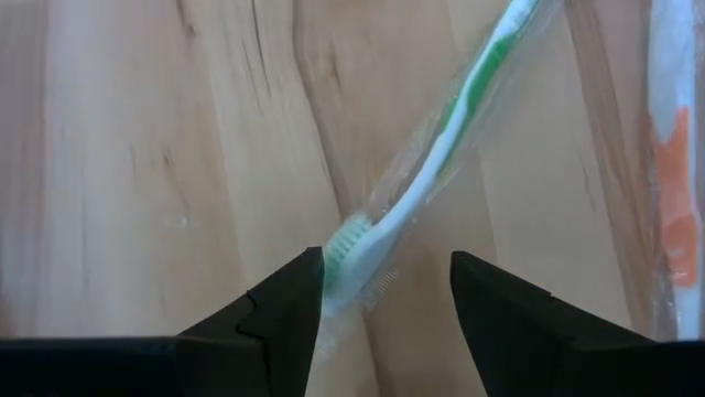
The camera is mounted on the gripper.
Along the gripper frame's vertical axis, how far is the toothbrush at (360, 243) from where the gripper points?
Answer: Moving 0.002 meters up aligns it.
The toothbrush at (360, 243), left or right of the fingertips, and how much?
Answer: It comes to 0.008 meters to the left.
Project the fingertip-to-toothbrush at (360, 243) vector onto the approach axis: how long is it?
Answer: 0.010 meters from the fingertips.
